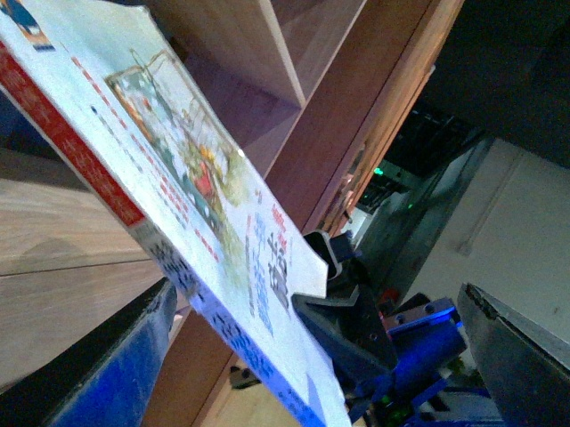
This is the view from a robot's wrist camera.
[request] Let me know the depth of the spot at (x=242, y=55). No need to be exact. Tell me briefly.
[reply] About 22 inches.
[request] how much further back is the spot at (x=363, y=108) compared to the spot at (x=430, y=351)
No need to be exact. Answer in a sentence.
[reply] It's 21 inches deeper.
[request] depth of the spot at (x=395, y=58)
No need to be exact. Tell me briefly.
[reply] Roughly 30 inches from the viewpoint.
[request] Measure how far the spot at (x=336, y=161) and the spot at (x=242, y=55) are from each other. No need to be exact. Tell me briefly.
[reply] Around 12 inches.
